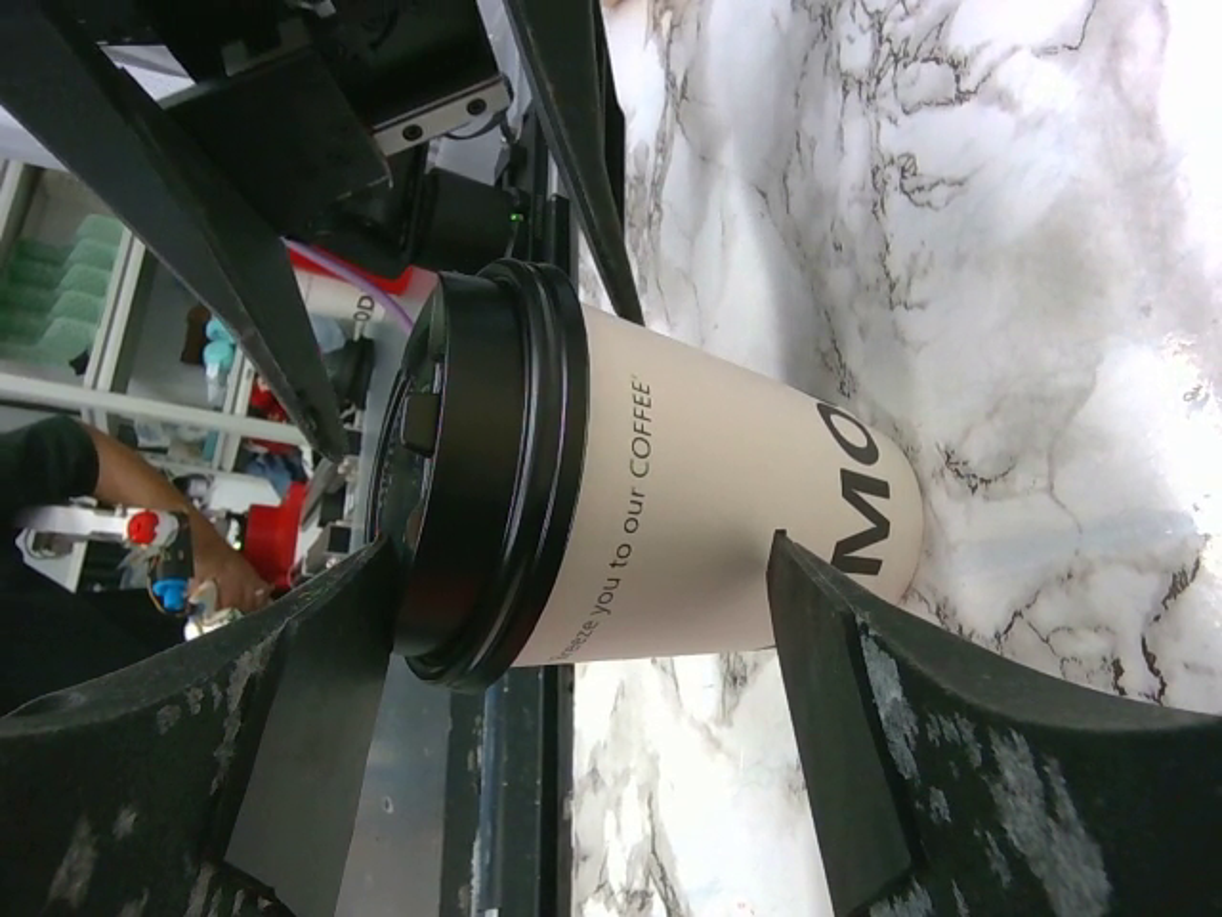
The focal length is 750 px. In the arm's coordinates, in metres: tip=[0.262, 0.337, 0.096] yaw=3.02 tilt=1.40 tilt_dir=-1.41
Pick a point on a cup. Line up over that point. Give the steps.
Cup: at (587, 478)
Where the gripper would land: (585, 561)
Error right in the picture: about 0.024 m
Error up in the picture: about 0.008 m
Picture right, in the arm's axes = (cos(yaw), sin(yaw)) = (cos(3.02), sin(3.02)) = (-0.993, 0.121)
Picture up, in the arm's axes = (-sin(yaw), cos(yaw)) = (-0.121, -0.993)
Move = error right * picture right + error up * picture up = 0.024 * (-0.993, 0.121) + 0.008 * (-0.121, -0.993) = (-0.025, -0.005) m
New position = tip + move = (0.262, 0.337) + (-0.025, -0.005) = (0.237, 0.332) m
Length of the move = sqrt((-0.025)^2 + (-0.005)^2) = 0.025 m
Already lined up (within 0.02 m)? 0.025 >= 0.02, so no
